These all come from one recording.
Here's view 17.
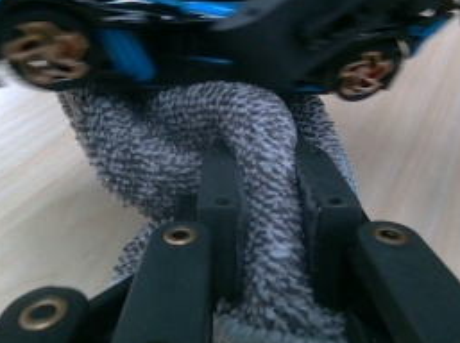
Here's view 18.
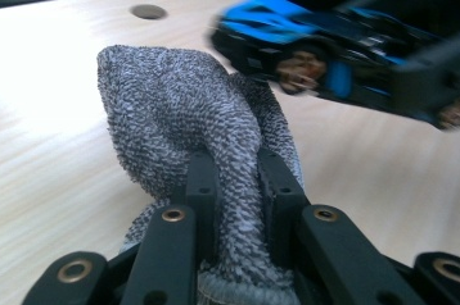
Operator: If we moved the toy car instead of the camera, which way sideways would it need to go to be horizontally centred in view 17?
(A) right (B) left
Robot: A
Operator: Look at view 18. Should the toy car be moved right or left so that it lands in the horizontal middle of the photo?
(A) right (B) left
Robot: B
